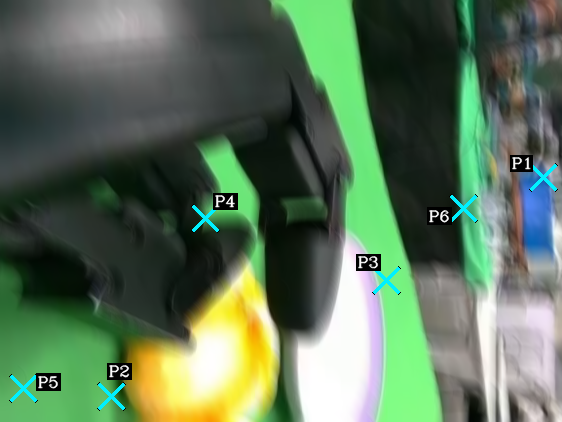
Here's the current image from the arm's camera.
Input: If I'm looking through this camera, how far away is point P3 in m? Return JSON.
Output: {"value_m": 0.533}
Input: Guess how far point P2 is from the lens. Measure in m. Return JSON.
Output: {"value_m": 0.172}
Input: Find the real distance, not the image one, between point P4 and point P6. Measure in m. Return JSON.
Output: {"value_m": 0.919}
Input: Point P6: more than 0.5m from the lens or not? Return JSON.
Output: {"value": true}
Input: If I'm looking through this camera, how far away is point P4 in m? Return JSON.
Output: {"value_m": 0.237}
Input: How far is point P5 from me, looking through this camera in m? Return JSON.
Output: {"value_m": 0.143}
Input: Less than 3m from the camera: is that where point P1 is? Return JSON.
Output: {"value": true}
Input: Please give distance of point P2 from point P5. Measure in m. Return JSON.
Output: {"value_m": 0.039}
